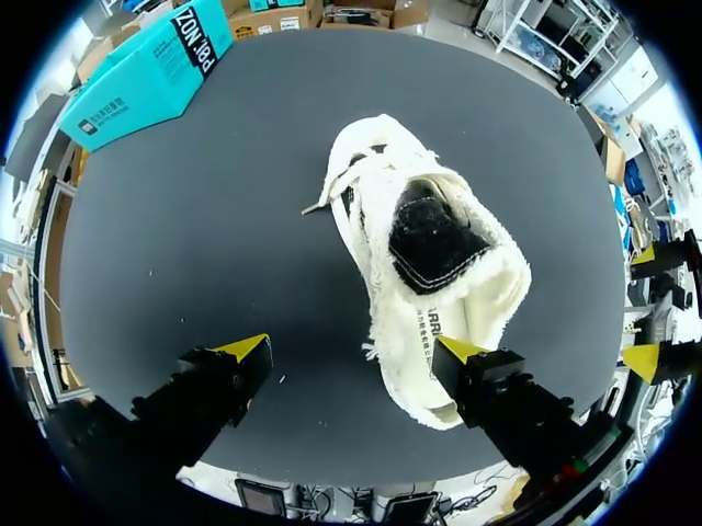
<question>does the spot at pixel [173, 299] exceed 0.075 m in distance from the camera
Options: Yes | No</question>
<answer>Yes</answer>
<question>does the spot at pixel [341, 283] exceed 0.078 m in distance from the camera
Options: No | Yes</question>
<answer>Yes</answer>
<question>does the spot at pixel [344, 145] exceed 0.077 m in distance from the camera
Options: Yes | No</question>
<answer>Yes</answer>
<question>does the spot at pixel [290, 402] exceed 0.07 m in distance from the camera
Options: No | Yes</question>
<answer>Yes</answer>
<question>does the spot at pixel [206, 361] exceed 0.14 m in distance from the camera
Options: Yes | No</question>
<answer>No</answer>
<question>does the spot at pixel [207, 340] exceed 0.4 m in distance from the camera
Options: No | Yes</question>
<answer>No</answer>
